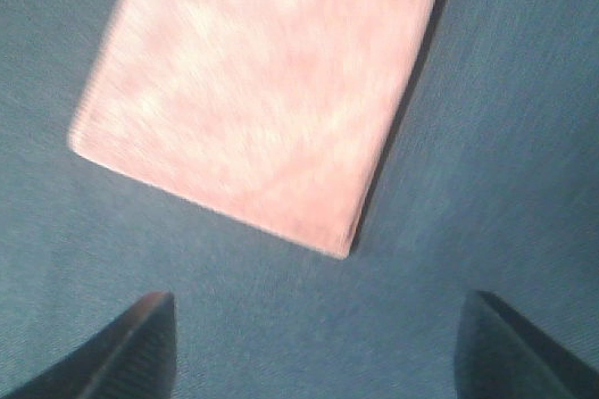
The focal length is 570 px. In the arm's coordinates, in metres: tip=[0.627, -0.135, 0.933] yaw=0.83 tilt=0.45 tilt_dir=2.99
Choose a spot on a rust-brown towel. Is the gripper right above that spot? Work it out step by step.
Rust-brown towel: at (254, 67)
Going straight down, the gripper lands at: (398, 248)
Offset right in the image ≈ -0.078 m
Offset up in the image ≈ 0.098 m
Image right, in the arm's axes = (cos(yaw), sin(yaw)) = (cos(0.83), sin(0.83)) = (0.675, 0.738)
Image up, in the arm's axes = (-sin(yaw), cos(yaw)) = (-0.738, 0.675)
Move = offset right × image right + offset up × image up = -0.078 × (0.675, 0.738) + 0.098 × (-0.738, 0.675) = (-0.125, 0.009) m
Target = tip + move = (0.627, -0.135) + (-0.125, 0.009) = (0.502, -0.126) m
Length of the move = √((-0.125)² + 0.009²) = 0.125 m
Lined up (within 0.02 m)? 0.125 ≥ 0.02, so no
